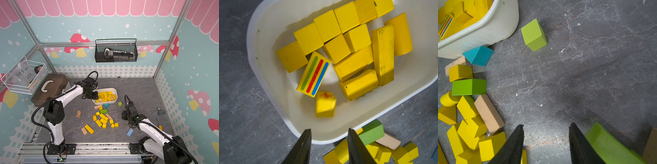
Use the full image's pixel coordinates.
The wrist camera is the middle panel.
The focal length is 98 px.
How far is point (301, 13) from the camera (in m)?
0.122
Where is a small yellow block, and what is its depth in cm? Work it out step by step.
Pixel: (325, 105)
Edge pixels: (315, 103), (335, 105)
Apparent span = sqrt((335 - 315)^2 + (105 - 103)^2) = 20 px
Physical span ≈ 3.1 cm
Depth = focal length * physical span / apparent span = 98 * 3.1 / 20 = 15.2 cm
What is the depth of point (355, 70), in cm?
17.1
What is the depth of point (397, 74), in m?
0.186
